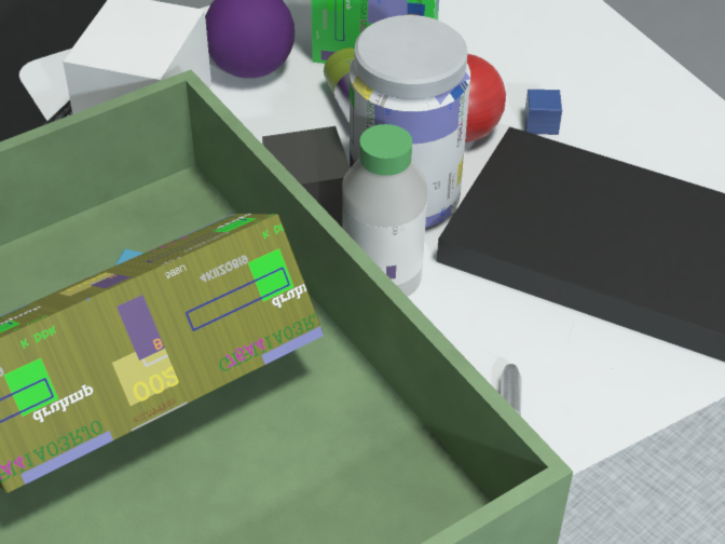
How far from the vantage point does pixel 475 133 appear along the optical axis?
88.6 centimetres

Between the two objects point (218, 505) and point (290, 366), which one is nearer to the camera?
point (218, 505)

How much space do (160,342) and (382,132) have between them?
178mm

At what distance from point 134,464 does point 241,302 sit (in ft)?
0.35

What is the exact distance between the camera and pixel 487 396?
0.66m

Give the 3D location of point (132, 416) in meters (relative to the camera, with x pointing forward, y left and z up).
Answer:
(0.681, 0.120, -0.075)

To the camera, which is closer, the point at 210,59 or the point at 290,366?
the point at 290,366

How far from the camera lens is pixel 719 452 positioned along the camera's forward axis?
2.396 ft

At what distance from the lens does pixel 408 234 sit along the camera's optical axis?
769 mm

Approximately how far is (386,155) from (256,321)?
12.0 cm

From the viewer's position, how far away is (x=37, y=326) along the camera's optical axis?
0.66m

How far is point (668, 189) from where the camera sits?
0.85 meters

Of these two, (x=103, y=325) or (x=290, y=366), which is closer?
(x=103, y=325)

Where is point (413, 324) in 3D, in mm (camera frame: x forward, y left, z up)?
(695, -27, -28)

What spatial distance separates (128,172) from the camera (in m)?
0.86

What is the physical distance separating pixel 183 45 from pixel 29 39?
1.409 ft

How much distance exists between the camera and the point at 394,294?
0.71 meters
